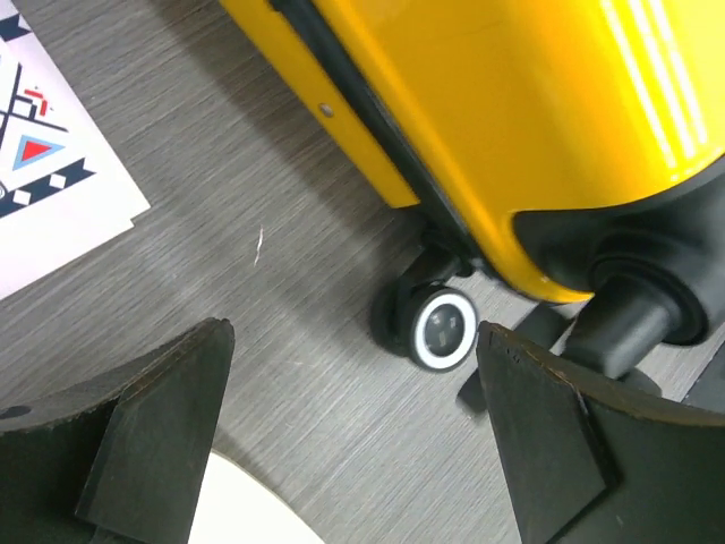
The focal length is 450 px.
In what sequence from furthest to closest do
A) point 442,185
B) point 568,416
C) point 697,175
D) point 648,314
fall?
point 442,185 > point 648,314 > point 697,175 > point 568,416

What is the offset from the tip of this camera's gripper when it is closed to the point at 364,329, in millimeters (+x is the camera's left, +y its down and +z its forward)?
(-4, 19, 153)

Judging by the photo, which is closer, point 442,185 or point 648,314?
point 648,314

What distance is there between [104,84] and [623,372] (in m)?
0.290

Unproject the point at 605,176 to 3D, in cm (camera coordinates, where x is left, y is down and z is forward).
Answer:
(-8.7, -3.5, 15.8)

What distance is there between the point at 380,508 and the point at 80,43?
337 millimetres

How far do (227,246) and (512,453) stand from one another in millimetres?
203

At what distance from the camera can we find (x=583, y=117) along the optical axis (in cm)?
14.8

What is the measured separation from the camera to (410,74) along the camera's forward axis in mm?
186

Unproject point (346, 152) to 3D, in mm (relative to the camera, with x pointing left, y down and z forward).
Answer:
(11, -80, 292)

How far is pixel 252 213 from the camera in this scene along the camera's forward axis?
271mm

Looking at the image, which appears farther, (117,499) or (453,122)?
(453,122)

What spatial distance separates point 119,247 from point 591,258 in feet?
0.788

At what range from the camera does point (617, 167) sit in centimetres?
15.4

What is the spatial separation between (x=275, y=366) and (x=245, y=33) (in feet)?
0.666

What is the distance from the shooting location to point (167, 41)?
0.250 metres

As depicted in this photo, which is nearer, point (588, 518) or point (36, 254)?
point (588, 518)

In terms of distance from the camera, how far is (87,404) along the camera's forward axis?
77 mm

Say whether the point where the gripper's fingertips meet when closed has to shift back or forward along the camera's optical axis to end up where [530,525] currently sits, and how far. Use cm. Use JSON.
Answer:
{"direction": "back", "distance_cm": 4.5}

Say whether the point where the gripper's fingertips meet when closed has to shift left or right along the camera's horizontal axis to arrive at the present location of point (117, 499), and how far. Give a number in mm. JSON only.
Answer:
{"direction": "left", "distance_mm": 41}

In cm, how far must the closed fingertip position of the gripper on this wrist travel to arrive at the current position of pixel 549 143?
9.9

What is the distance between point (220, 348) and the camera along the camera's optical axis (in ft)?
0.448

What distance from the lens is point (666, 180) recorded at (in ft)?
0.502

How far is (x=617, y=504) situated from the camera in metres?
0.071

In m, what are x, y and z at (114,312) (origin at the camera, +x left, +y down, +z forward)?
(0.137, 0.021, 0.243)

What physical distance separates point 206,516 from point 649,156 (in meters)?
0.223

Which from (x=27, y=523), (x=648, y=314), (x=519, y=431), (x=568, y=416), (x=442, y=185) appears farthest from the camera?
(x=442, y=185)
